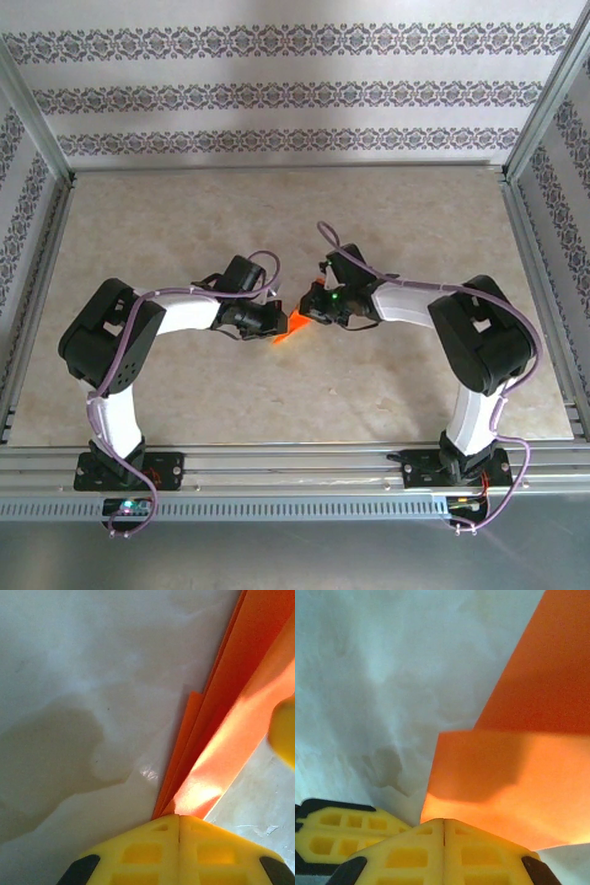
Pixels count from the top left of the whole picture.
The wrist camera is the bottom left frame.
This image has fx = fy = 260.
To line the hand up with the paper plane at (261, 674), how far left or right, and how far up or down (inches)?
1 right and 2 up
Is the paper plane at (261, 674) still farther away than 1.8 inches along the line the tool tip is pointing? Yes or no?
no
